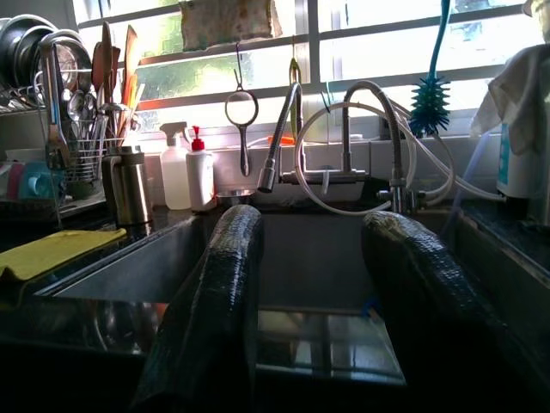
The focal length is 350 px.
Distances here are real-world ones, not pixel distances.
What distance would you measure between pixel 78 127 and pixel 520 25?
0.87m

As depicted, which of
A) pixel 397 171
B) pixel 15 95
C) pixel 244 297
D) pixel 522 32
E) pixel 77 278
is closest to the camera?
pixel 244 297

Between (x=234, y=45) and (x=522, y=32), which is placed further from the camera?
(x=234, y=45)

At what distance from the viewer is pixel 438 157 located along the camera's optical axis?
0.65 meters

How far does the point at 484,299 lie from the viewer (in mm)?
62

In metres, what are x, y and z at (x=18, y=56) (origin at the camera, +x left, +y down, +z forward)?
(0.542, -0.311, 0.715)

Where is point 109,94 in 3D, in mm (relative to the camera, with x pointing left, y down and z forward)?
(357, -236, 729)

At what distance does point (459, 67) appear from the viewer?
67.6cm

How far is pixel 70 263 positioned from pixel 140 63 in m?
0.56

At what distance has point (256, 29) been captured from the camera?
74.2cm

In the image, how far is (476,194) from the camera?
0.60 meters

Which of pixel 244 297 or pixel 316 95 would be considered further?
pixel 316 95

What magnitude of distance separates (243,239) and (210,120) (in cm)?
79.0

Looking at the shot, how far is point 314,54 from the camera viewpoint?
730 mm

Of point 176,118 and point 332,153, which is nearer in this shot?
point 332,153

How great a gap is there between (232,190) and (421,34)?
1.701ft

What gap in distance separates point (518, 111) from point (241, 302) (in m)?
0.61

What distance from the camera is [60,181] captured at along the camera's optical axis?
28.08 inches

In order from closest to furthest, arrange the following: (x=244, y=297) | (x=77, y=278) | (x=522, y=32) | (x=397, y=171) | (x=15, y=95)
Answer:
(x=244, y=297) → (x=77, y=278) → (x=397, y=171) → (x=522, y=32) → (x=15, y=95)

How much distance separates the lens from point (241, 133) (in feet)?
2.58

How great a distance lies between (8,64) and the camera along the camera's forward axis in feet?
2.31

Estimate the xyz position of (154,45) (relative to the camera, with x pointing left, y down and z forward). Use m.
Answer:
(0.296, -0.385, 0.824)

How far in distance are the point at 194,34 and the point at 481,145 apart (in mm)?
653
